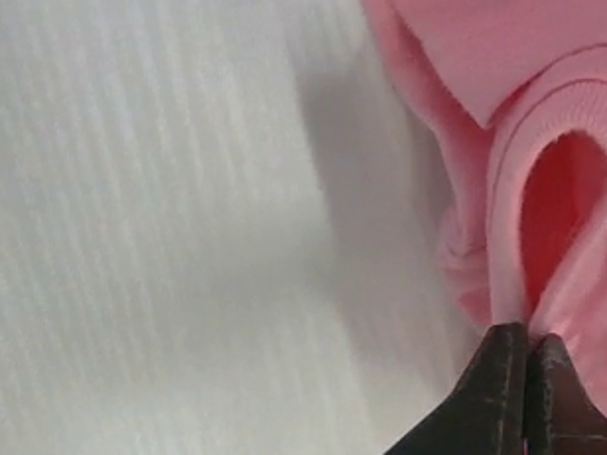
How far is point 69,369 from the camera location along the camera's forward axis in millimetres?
166

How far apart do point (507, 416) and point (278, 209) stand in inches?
3.10

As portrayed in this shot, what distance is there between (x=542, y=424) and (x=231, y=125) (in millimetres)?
88

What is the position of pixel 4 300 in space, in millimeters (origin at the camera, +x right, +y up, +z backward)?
(-49, -13, -161)

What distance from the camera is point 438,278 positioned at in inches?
7.08

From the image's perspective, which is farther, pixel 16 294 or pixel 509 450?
pixel 16 294

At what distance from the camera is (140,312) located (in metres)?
0.167

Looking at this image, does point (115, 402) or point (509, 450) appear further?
point (115, 402)

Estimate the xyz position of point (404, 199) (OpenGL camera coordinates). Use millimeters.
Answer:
(21, 6, -174)

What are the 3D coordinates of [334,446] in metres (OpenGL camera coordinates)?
(0.007, -0.046, -0.183)

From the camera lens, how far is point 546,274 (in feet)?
0.513

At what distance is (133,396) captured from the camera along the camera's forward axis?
0.170 m

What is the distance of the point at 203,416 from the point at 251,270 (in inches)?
1.18

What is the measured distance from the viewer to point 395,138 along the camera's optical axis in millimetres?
171

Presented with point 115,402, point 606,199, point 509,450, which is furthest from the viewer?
point 115,402

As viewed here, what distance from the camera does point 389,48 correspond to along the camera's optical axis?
16.5cm

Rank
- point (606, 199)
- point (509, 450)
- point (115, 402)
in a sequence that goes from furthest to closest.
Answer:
point (115, 402), point (606, 199), point (509, 450)

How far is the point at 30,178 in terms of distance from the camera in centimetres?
15.8

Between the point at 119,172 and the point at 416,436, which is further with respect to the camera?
the point at 119,172

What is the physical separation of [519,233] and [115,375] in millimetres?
78

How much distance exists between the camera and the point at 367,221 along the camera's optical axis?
0.568ft

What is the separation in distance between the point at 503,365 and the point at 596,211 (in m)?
0.045

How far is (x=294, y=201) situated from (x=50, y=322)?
0.047 meters
